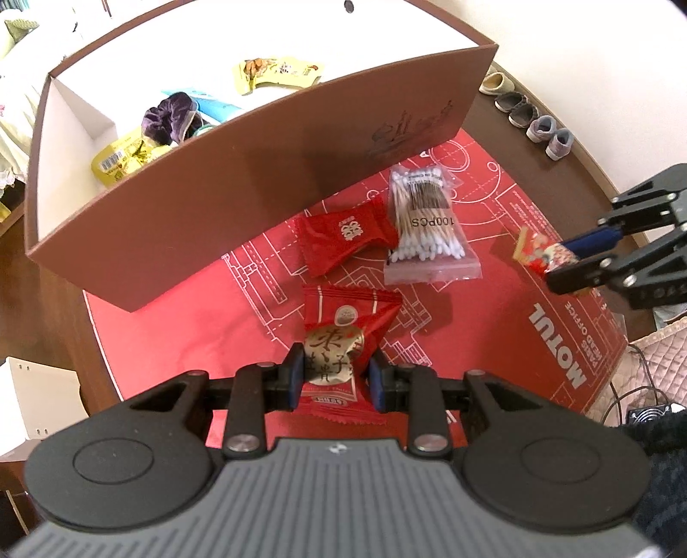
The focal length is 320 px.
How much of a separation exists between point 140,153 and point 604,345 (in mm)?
479

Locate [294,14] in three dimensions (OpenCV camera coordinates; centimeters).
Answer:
(-5.3, -32.1, 29.7)

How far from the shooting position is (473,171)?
0.28 m

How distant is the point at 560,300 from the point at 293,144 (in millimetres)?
253

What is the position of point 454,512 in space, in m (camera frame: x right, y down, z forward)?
(0.019, 0.039, 0.039)

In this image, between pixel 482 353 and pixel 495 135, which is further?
pixel 495 135

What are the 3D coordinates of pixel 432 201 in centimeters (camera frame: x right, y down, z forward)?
(7.2, -5.5, 23.4)

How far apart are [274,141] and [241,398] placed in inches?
5.25

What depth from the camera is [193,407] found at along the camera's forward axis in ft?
0.24

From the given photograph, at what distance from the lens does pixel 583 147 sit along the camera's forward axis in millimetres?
1195

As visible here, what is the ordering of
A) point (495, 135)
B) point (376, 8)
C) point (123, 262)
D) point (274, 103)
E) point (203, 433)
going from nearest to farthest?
point (203, 433)
point (274, 103)
point (123, 262)
point (376, 8)
point (495, 135)

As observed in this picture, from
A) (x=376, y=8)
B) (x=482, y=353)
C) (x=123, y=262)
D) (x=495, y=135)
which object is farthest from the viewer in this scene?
(x=495, y=135)

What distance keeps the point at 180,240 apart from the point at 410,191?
0.17 m

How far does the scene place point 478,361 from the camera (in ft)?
0.71

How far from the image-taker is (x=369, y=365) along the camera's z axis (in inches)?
5.32

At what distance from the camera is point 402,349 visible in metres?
0.22

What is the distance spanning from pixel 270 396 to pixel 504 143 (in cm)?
152.4

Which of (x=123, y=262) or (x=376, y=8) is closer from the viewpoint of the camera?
(x=123, y=262)

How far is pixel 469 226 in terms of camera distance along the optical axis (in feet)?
0.84

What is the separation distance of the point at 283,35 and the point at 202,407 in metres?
0.42

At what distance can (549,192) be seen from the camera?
1.16 meters

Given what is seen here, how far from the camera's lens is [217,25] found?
25.8 centimetres

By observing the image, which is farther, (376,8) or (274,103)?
(376,8)
